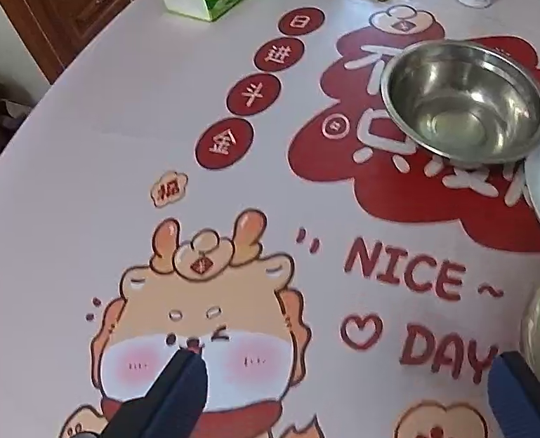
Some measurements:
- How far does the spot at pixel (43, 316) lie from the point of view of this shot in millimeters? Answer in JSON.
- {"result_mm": 361}
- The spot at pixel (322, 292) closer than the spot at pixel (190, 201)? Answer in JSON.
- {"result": true}
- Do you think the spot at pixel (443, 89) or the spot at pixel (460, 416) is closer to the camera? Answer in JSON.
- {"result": "spot at pixel (460, 416)"}
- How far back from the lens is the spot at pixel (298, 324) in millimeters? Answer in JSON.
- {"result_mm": 315}
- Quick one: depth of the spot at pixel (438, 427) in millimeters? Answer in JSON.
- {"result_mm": 258}
